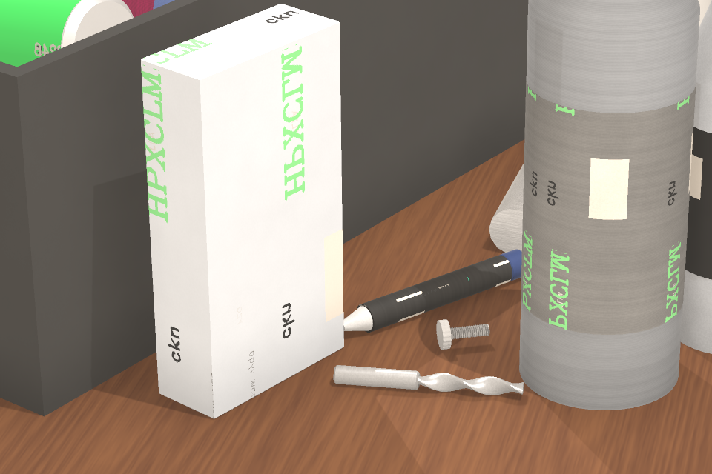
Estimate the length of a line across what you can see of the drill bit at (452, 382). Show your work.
Real size: about 9.0 cm
Endpoints: (333, 374), (523, 388)
Size in the image = sqrt((523 - 333)^2 + (388 - 374)^2) = 191 px
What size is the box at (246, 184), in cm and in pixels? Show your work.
Real size: about 17.7 cm
Endpoints: (238, 20), (258, 394)
Size in the image = sqrt((258 - 238)^2 + (394 - 20)^2) = 375 px
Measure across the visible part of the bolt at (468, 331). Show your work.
Real size: about 2.7 cm
Endpoints: (436, 335), (489, 330)
Size in the image = sqrt((489 - 436)^2 + (335 - 330)^2) = 53 px
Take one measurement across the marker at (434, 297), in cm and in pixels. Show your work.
Real size: about 1.4 cm
Endpoints: (429, 280), (438, 307)
Size in the image = sqrt((438 - 429)^2 + (307 - 280)^2) = 28 px
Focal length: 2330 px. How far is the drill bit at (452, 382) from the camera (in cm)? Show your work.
Distance = focal length * real size / size in the image = 2330 * 9.0 / 191 = 109.8 cm
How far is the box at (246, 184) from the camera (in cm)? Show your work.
Distance = focal length * real size / size in the image = 2330 * 17.7 / 375 = 110.0 cm
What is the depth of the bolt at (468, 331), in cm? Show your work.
Distance = focal length * real size / size in the image = 2330 * 2.7 / 53 = 118.7 cm
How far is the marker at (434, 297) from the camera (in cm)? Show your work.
Distance = focal length * real size / size in the image = 2330 * 1.4 / 28 = 116.5 cm
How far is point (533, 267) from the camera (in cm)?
107.1
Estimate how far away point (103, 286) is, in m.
1.090
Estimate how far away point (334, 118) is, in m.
1.080
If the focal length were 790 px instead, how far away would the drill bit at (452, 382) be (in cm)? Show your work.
Distance = focal length * real size / size in the image = 790 * 9.0 / 191 = 37.2 cm
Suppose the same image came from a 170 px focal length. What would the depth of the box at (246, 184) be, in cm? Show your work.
Distance = focal length * real size / size in the image = 170 * 17.7 / 375 = 8.0 cm
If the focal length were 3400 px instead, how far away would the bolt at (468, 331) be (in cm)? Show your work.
Distance = focal length * real size / size in the image = 3400 * 2.7 / 53 = 173.2 cm
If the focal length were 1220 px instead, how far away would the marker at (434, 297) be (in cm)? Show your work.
Distance = focal length * real size / size in the image = 1220 * 1.4 / 28 = 61.0 cm
